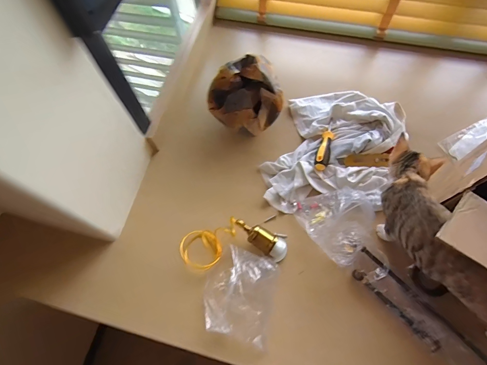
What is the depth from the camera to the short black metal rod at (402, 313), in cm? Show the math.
Opposite edges: (356, 269), (440, 348)
True size parallel to the image plane ≈ 22.5 cm
Size in the image = √((440 - 356)² + (348 - 269)²) = 115 px
Focal length ≈ 310 px
Depth = focal length · true size / size in the image = 310 · 22.5 / 115 = 60.7 cm
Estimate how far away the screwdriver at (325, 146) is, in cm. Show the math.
Opposite edges: (328, 127), (318, 171)
True size parallel to the image plane ≈ 10.7 cm
Size in the image = √((328 - 318)² + (171 - 127)²) = 45 px
Depth = focal length · true size / size in the image = 310 · 10.7 / 45 = 73.7 cm
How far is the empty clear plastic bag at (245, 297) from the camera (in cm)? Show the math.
Opposite edges: (246, 250), (231, 337)
True size parallel to the image plane ≈ 17.5 cm
Size in the image = √((246 - 231)² + (337 - 250)²) = 88 px
Depth = focal length · true size / size in the image = 310 · 17.5 / 88 = 61.6 cm
